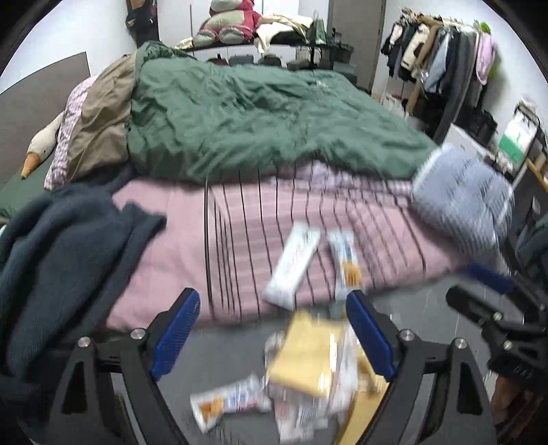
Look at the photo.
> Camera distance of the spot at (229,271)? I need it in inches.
approx. 13 inches
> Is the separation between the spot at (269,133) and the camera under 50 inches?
yes
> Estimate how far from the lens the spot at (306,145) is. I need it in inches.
approx. 18 inches
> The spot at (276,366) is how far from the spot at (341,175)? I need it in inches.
approx. 16 inches
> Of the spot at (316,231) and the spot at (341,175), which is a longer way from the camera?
the spot at (341,175)
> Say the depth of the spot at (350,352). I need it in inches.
approx. 10 inches
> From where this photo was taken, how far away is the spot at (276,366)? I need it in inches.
approx. 8 inches
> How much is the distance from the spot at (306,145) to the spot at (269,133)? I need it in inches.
approx. 4 inches
